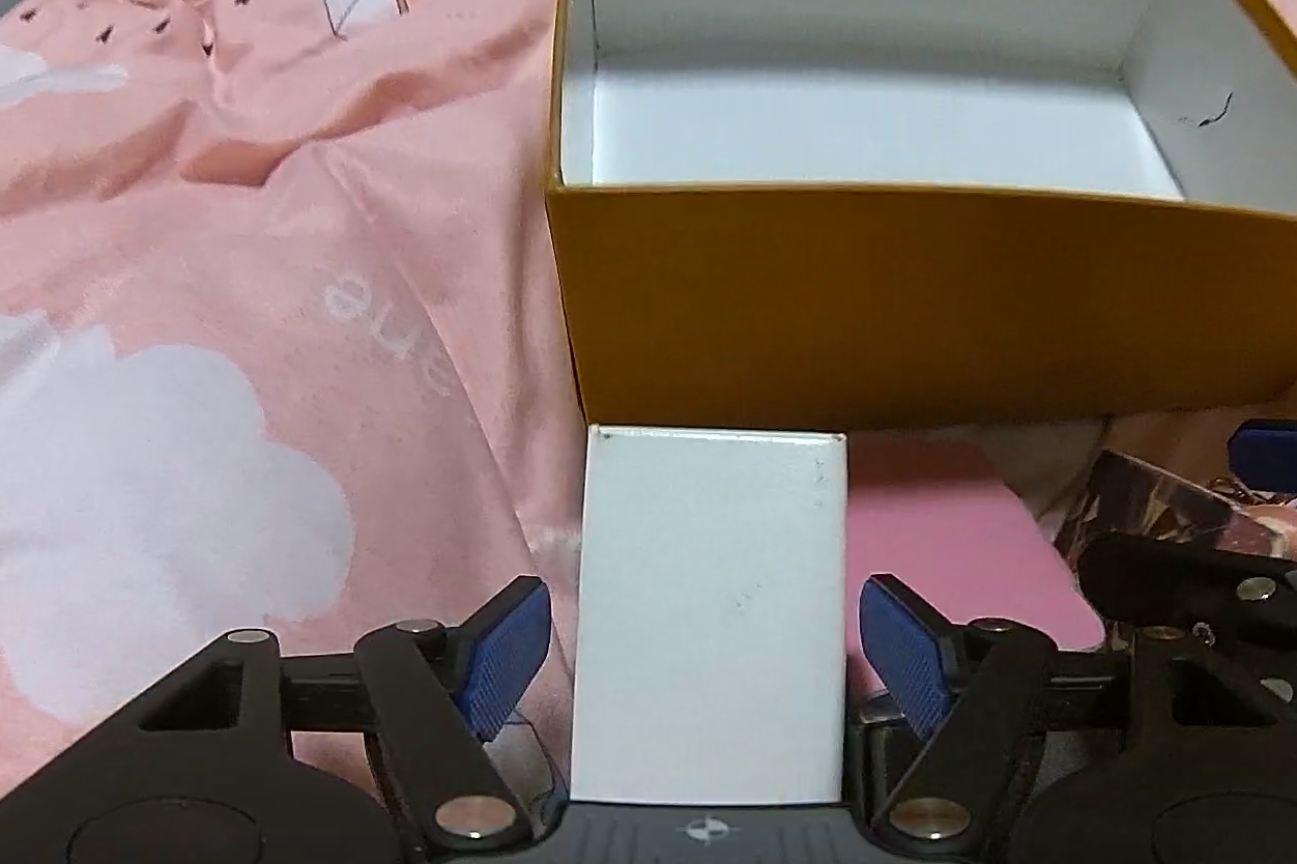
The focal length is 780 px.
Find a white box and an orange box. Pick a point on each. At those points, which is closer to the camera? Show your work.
White box: at (711, 633), depth ≈ 15.8 cm
Orange box: at (900, 138), depth ≈ 33.2 cm
Compare the depths: 15.8 < 33.2
Closer: white box
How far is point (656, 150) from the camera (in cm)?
31.6
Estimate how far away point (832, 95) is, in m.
0.342
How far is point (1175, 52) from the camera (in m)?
0.310
